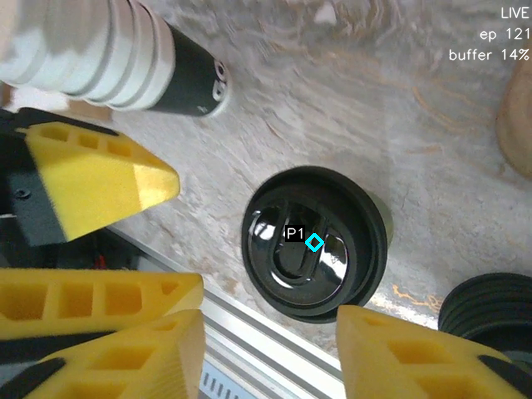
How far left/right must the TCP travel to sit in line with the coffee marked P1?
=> Right by 2.3 cm.
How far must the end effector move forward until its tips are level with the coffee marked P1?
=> 7.1 cm.
